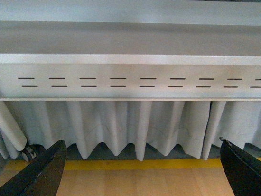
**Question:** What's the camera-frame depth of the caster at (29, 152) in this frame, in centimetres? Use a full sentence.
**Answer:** From the lens, the caster at (29, 152) is about 68.9 centimetres away.

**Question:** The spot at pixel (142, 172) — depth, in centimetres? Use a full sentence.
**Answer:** The camera sees the spot at pixel (142, 172) at a depth of 76.1 centimetres.

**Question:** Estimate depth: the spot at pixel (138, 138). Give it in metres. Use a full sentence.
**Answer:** From where the picture was taken, the spot at pixel (138, 138) is about 0.714 metres away.

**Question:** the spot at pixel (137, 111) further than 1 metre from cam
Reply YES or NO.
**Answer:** NO

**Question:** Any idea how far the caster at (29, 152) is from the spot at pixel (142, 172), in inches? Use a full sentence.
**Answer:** The distance separating the caster at (29, 152) and the spot at pixel (142, 172) is roughly 17.5 inches.

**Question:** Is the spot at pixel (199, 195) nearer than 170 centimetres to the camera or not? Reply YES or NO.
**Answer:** YES

